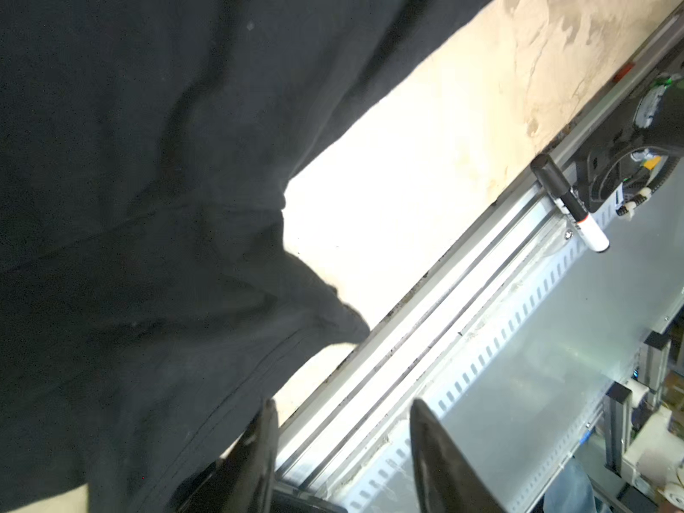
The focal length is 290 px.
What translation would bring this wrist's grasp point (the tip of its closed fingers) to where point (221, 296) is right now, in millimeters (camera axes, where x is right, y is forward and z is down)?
(-57, 40, -31)

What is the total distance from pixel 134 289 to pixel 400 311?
153 mm

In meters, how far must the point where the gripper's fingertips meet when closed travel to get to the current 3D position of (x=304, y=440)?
0.124

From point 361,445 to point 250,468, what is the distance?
18.7 cm

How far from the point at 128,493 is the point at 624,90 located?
1.421 ft

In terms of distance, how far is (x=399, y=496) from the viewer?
0.909ft

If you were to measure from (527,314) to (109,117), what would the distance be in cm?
33.9

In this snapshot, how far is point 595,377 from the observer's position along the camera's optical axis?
1.470 feet

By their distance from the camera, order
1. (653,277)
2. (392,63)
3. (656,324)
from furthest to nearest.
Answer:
(656,324) → (653,277) → (392,63)

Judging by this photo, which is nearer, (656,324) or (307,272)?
(307,272)

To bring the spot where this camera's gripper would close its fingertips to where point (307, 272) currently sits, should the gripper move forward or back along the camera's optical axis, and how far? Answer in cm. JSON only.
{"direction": "forward", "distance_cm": 5.8}

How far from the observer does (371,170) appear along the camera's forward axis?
155mm

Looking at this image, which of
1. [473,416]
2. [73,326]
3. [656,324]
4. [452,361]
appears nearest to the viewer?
[73,326]

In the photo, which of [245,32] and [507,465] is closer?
[245,32]

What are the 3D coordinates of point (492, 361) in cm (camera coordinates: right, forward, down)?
(14.7, 28.1, 9.5)

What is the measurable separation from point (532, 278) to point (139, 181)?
1.004ft

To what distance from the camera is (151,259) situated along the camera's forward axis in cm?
11.9

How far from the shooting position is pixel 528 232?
24.3 cm

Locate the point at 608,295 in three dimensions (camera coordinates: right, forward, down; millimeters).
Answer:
(344, 368, 46)

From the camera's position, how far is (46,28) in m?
0.085

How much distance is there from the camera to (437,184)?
0.180m

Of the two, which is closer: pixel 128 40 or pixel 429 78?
pixel 128 40

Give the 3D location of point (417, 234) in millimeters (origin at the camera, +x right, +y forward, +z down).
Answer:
(48, 186, -13)

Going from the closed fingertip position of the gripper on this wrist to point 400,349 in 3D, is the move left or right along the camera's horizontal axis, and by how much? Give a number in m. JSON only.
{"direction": "right", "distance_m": 0.043}

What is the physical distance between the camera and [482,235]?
217mm

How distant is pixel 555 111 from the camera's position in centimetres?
21.0

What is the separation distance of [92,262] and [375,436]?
21.7 cm
